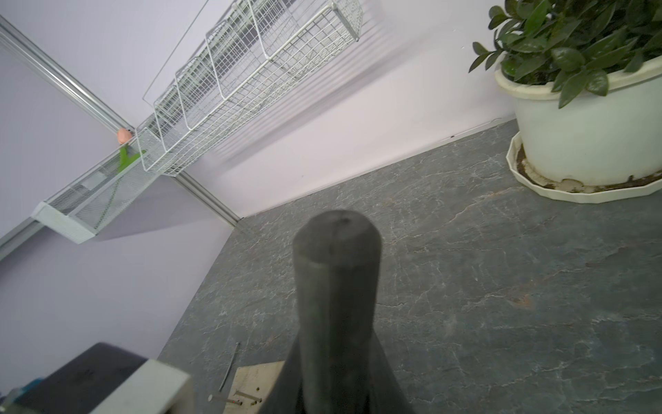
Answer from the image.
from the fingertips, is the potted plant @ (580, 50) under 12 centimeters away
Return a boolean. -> False
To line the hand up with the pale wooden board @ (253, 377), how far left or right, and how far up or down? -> Left by 11.6 centimeters, then down by 27.5 centimeters.
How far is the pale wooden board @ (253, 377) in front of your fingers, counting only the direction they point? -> 13.1 centimeters.
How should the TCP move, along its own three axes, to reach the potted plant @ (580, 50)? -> Right by 20.2 centimeters, then up by 10.6 centimeters, then forward by 16.1 centimeters.
